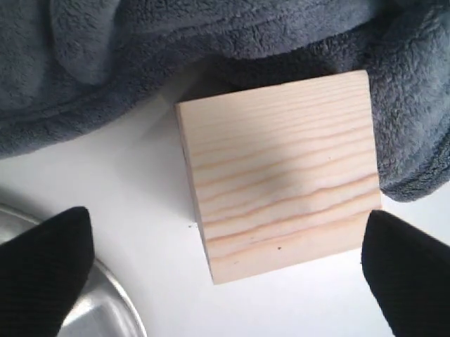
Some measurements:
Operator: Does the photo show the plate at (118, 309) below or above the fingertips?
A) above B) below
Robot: B) below
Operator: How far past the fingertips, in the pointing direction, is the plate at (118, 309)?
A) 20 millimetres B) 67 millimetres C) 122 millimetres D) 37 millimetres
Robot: B) 67 millimetres
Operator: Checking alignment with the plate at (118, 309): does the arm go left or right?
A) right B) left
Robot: B) left
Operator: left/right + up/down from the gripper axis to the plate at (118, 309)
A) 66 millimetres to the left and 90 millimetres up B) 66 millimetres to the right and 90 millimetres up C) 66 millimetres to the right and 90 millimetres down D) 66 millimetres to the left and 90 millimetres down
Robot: D) 66 millimetres to the left and 90 millimetres down
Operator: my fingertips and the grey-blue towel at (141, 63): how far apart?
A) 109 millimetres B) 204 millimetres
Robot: A) 109 millimetres
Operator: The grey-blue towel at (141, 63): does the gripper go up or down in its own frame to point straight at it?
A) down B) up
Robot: B) up
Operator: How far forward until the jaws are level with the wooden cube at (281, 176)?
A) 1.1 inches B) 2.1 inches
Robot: A) 1.1 inches
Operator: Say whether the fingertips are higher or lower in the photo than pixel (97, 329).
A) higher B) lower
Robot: A) higher
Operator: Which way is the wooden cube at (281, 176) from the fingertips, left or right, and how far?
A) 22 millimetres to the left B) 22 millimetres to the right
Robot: B) 22 millimetres to the right
